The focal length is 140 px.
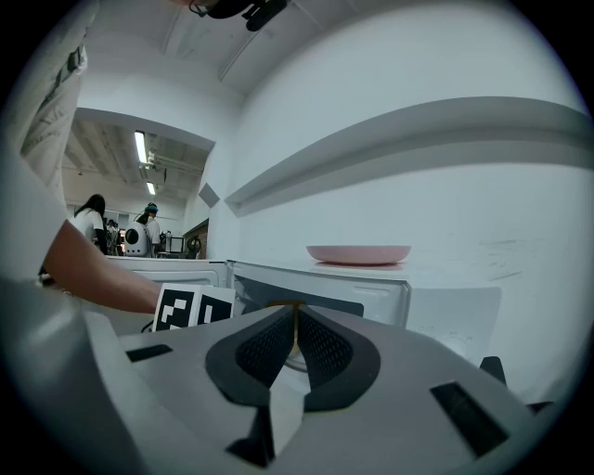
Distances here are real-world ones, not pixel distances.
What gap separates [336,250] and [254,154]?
98.6cm

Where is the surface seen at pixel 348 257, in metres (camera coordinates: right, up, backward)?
(0.090, -0.040, -0.237)

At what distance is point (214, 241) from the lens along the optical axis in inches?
47.86

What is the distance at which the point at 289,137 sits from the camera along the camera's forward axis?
66.8 cm

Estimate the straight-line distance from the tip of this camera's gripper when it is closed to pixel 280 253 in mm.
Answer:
764

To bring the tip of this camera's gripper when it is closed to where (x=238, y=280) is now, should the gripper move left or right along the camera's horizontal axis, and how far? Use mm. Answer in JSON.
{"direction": "left", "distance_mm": 136}

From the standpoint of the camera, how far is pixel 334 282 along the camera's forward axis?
17.4cm

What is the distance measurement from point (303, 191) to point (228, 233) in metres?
0.890

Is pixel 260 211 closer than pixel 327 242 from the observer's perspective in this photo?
No

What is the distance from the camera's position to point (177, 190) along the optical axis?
395.1 cm

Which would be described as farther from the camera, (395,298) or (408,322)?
(395,298)

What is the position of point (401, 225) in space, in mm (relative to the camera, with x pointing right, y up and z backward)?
(383, 33, -446)

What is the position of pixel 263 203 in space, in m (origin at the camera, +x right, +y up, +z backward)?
(-0.262, 0.241, -1.049)

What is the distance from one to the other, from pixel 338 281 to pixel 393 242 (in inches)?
16.59

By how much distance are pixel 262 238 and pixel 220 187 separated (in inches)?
28.67

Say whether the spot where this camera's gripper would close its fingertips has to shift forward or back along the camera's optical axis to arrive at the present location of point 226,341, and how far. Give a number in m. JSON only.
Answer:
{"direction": "back", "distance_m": 0.057}

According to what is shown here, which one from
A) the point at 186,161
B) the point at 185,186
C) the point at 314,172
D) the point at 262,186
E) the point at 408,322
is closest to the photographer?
the point at 408,322

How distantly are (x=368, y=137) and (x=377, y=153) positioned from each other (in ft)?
0.276

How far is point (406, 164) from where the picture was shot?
0.436 meters

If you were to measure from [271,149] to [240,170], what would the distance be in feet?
1.360

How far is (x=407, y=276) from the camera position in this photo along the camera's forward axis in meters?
0.132

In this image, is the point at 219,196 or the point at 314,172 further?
the point at 219,196

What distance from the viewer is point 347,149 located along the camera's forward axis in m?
0.566

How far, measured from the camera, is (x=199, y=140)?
1.212 m

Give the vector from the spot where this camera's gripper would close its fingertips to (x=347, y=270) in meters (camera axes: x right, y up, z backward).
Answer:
(0.079, 0.002, -0.084)

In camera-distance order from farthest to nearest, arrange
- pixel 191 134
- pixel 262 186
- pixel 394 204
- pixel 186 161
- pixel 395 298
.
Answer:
1. pixel 186 161
2. pixel 191 134
3. pixel 262 186
4. pixel 394 204
5. pixel 395 298

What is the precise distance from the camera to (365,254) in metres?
0.223
